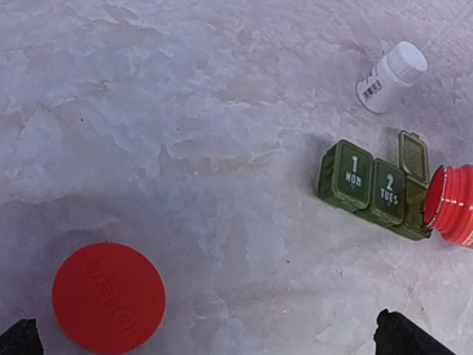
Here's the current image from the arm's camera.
Input: Suppose an object were set at the exact midpoint of the round red cap at (107,289) and the small white bottle at (402,66). Would it show up left of the round red cap at (107,289) in the image?
Output: no
Input: Interpolating halfway from the small white bottle at (402,66) toward the round red cap at (107,289), is the new point to the left or right of where you started?
Output: left
Input: Suppose the round red cap at (107,289) and the small white bottle at (402,66) were aligned directly in front of the lens, one behind the other. Which would be hidden, the round red cap at (107,289) or the small white bottle at (402,66)?
Output: the small white bottle
